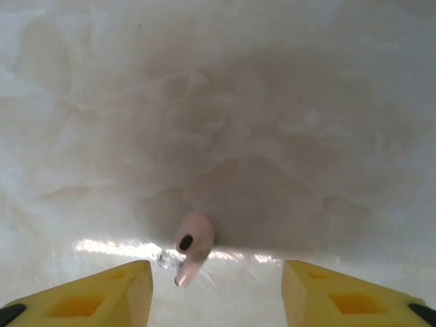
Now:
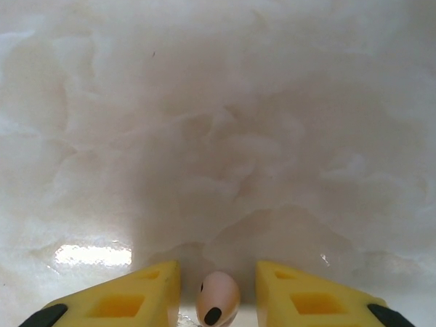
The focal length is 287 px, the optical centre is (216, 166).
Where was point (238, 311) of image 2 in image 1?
[214, 250]
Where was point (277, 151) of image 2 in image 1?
[244, 107]
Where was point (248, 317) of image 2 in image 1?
[223, 255]
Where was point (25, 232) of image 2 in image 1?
[38, 179]
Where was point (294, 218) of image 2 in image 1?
[260, 166]
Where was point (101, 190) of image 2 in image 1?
[99, 142]
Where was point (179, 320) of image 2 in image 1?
[165, 258]
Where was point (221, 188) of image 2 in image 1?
[198, 140]
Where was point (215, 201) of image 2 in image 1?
[192, 151]
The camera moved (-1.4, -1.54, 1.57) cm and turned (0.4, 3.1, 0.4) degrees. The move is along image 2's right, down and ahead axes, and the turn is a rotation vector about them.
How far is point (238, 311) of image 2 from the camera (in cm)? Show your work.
In image 1: (214, 250)
Lens distortion: small
Without the rotation = (214, 250) rotated by (-0.4, -3.1, -0.4) degrees = (199, 252)
Shift in y = 252 - 311 = -59 px
Pixels from centre = 252 - 166 = 86 px
Depth = (focal length × move down - pixels from centre × move ahead) / shift = (287 × (-1.54) - 86 × 1.57) / (-59) = (-441.98 - 135.02) / (-59) = -577 / (-59) = 9.8 cm
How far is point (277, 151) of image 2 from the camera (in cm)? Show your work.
In image 1: (244, 107)
Lens distortion: small
Without the rotation = (244, 107) rotated by (-0.4, -3.1, -0.4) degrees = (228, 109)
Shift in x = 228 - 277 = -49 px
Pixels from centre = 228 - 216 = 12 px
Depth = (focal length × move right - pixels from centre × move ahead) / shift = (287 × (-1.4) - 12 × 1.57) / (-49) = (-401.8 - 18.84) / (-49) = -420.64 / (-49) = 8.6 cm
